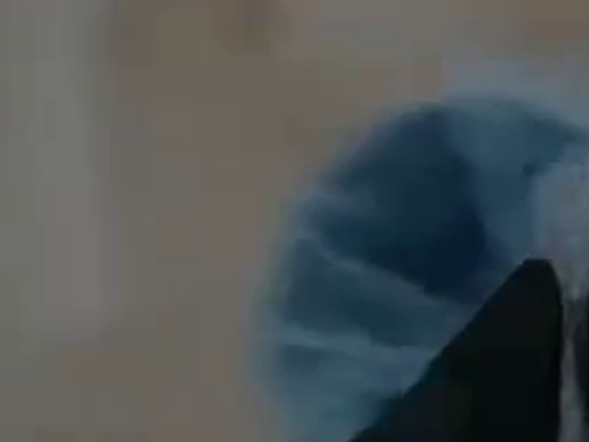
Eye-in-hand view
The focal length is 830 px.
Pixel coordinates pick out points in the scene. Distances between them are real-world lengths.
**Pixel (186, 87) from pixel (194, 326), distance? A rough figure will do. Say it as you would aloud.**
Ten centimetres

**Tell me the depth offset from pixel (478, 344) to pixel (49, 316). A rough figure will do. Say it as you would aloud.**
Twenty-seven centimetres

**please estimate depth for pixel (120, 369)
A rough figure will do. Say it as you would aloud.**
Thirty-two centimetres

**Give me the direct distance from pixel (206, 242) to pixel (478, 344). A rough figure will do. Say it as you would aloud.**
Twenty-five centimetres

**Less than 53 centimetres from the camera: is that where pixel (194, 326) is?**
Yes

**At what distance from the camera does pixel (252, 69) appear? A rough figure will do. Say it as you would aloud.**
Thirty-four centimetres

